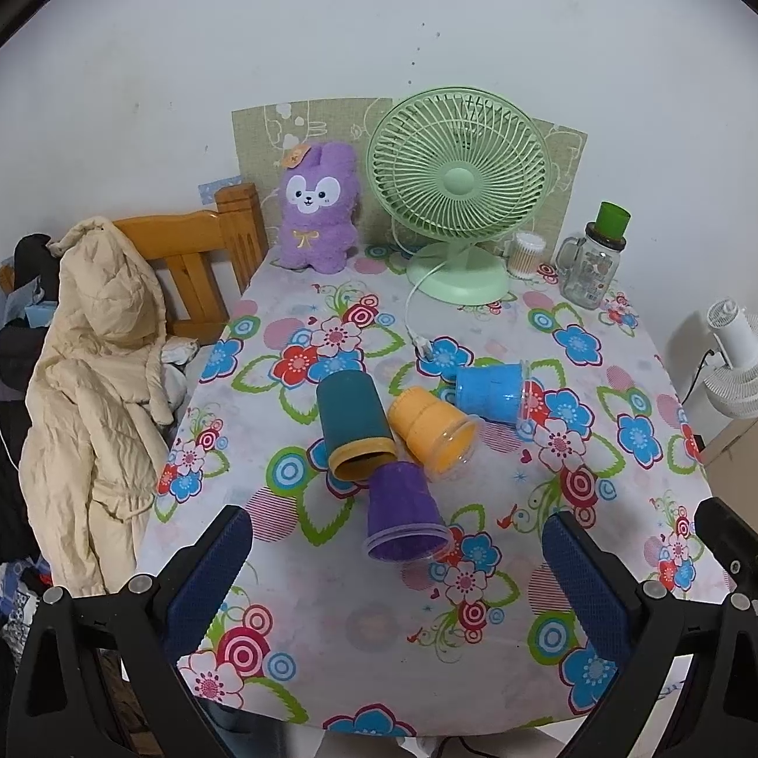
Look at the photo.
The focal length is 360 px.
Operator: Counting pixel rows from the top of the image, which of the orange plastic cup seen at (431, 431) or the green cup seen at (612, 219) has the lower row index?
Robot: The green cup
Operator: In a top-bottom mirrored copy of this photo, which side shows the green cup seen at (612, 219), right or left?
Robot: Right
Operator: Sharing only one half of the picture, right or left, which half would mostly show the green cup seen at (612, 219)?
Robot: Right
